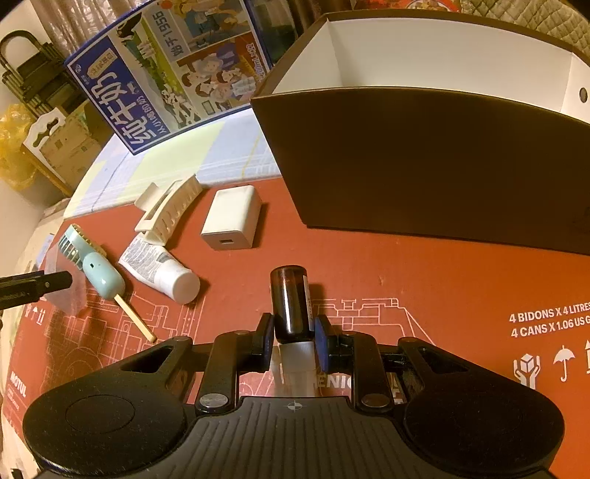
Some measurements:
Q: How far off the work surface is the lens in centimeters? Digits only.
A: 17.8
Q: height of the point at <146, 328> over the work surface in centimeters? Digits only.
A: 0.0
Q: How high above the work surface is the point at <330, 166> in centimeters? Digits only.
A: 6.7
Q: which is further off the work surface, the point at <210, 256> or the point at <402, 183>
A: point at <402, 183>
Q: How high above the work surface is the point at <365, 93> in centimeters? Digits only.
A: 11.7
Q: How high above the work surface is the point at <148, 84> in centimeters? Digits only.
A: 10.6
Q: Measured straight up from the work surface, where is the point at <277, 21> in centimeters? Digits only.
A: 8.9
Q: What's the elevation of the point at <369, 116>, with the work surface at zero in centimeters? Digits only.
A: 10.4
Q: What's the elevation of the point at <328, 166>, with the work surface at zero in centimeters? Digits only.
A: 6.7
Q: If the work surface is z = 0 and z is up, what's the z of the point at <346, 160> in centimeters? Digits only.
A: 7.4
